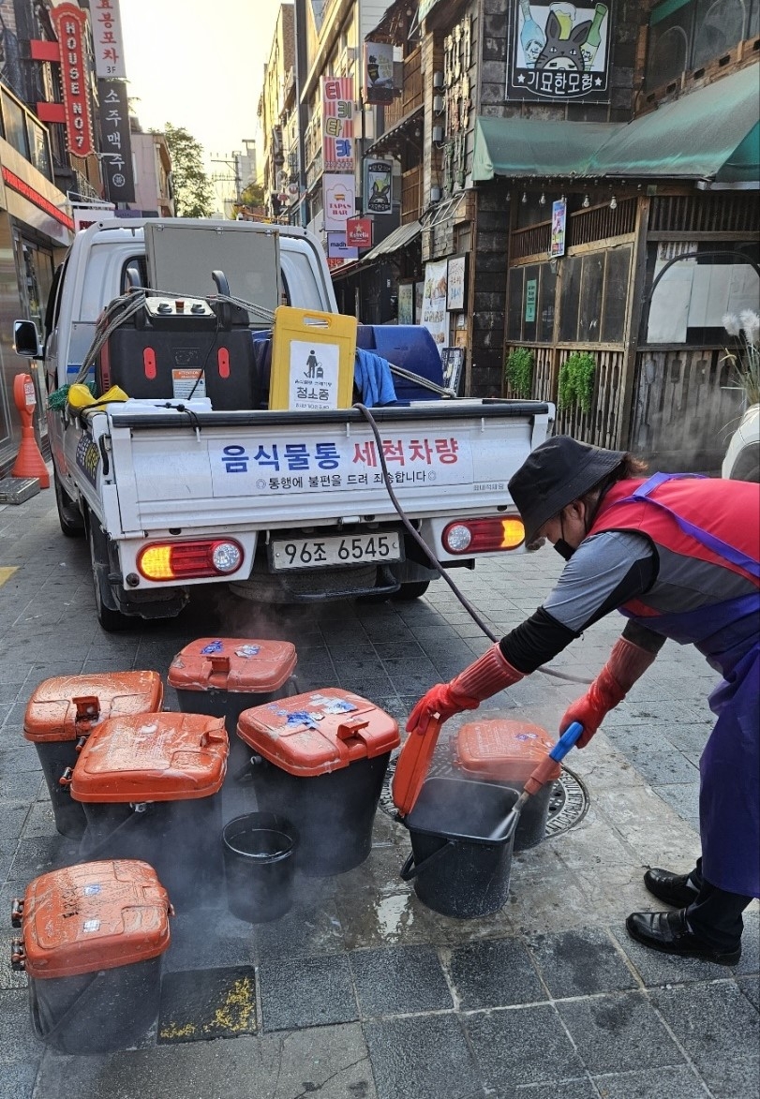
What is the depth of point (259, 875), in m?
2.455
